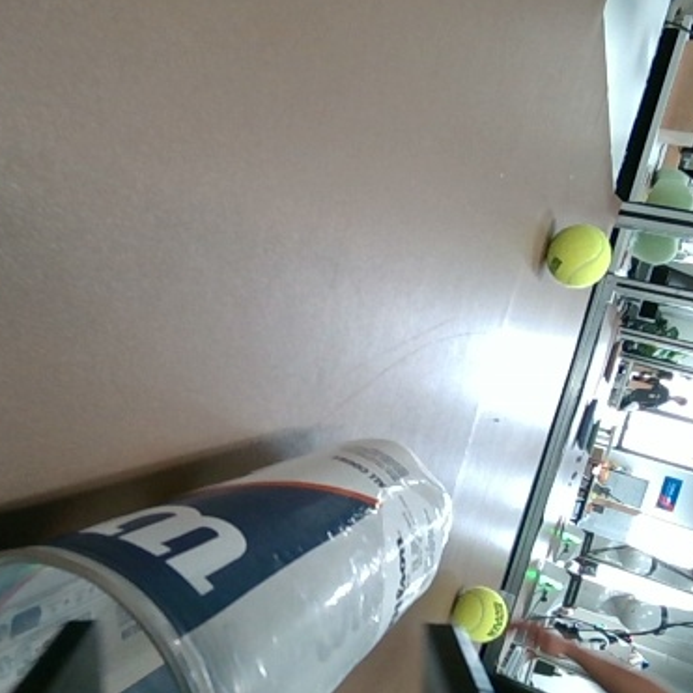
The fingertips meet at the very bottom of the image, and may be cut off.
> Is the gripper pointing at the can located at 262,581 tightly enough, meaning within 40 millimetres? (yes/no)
Yes
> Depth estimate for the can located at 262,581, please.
176 millimetres
